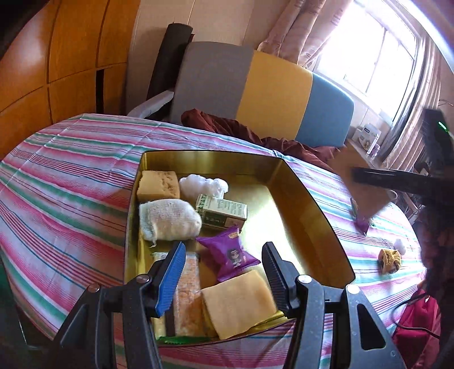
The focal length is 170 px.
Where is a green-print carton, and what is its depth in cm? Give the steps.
Pixel: (224, 213)
Edge pixels: (195, 208), (246, 219)
Span in pixels = √((246 - 195)² + (219 - 208)²) = 52 px
Real span ≈ 7.0 cm
Distance from the camera = focal length × real span / span in pixels = 170 × 7.0 / 52 = 22.9 cm
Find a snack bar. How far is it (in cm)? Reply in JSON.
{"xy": [187, 292], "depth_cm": 15.4}
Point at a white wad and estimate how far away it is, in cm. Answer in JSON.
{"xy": [204, 184], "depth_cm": 25.7}
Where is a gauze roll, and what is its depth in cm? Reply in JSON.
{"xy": [167, 218], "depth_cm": 19.4}
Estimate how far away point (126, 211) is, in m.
0.235
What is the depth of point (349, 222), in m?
0.346
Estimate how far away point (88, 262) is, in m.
0.162
